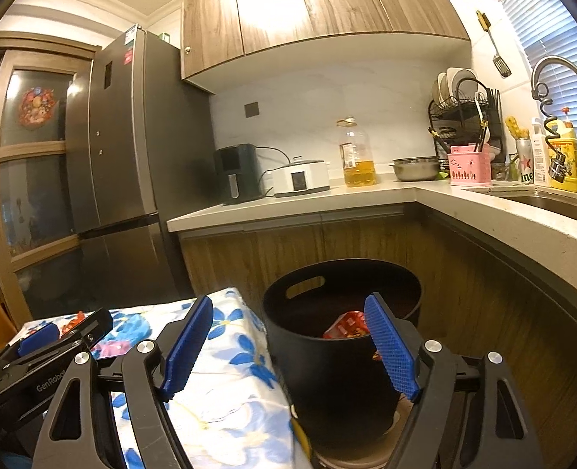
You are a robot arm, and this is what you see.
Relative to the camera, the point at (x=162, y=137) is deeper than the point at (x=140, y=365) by 851 mm.
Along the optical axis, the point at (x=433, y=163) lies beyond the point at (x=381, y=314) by 856 mm.
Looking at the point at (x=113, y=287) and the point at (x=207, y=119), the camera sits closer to the point at (x=113, y=287).
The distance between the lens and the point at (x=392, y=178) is 1188 mm.
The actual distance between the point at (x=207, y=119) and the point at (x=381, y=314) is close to 1513 mm.
